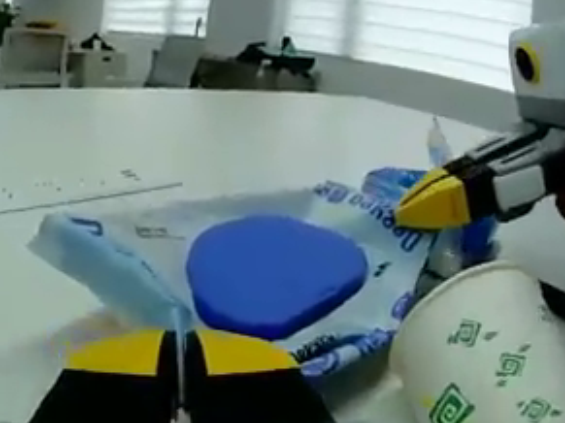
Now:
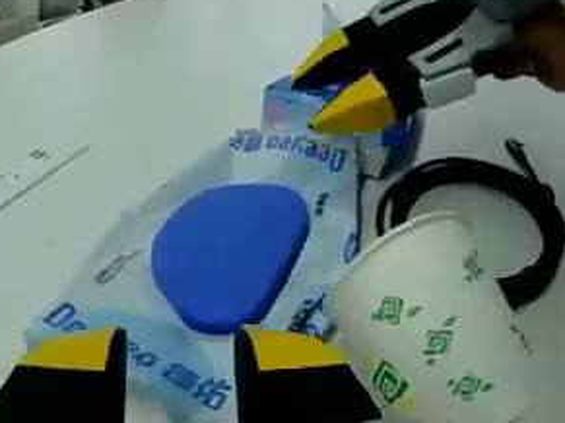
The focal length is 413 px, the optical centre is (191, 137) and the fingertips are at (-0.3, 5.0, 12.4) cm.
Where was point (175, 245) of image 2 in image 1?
[220, 247]
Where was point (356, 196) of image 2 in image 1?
[417, 276]
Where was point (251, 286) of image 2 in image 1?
[283, 307]
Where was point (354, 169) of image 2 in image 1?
[423, 256]
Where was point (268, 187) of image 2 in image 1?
[334, 235]
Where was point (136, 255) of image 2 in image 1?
[178, 239]
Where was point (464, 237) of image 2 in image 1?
[537, 290]
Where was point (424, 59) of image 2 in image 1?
[500, 162]
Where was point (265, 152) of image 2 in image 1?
[345, 206]
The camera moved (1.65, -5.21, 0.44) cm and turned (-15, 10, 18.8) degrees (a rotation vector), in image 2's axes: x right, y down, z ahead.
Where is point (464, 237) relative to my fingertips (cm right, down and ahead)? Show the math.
In image 1: (537, 290)
Lens distortion: noticeable, but triangulation still works here
With the camera's turn undone = (537, 290) rotated by (15, -10, -18.8) degrees = (433, 76)
Disparity in y = 76 - 237 = -161 px
Pixels from centre = 76 - 137 = -61 px
Depth = (focal length * move down - pixels from centre * move ahead) / disparity = (413 * (-5.21) - (-61) * 0.44) / (-161) = (-2151.73 - (-26.84)) / (-161) = -2124.89 / (-161) = 13.2 cm
Right of the camera ~ 10.7 cm
Down from the camera ~ 3.9 cm
From the fingertips = (right, down, depth) - fingertips = (10.7, 3.9, 13.2) - (-0.3, 5.0, 12.4) = (11.0, -1.1, 0.8) cm
Between the fingers? no
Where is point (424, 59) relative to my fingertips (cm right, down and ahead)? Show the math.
In image 1: (500, 162)
Lens distortion: too large to triangulate
Estimated depth ~ 20.0 cm
Right of the camera ~ 12.9 cm
Down from the camera ~ -4.4 cm
From the fingertips = (right, down, depth) - fingertips = (12.9, -4.4, 20.0) - (-0.3, 5.0, 12.4) = (13.2, -9.4, 7.6) cm
Between the fingers? no
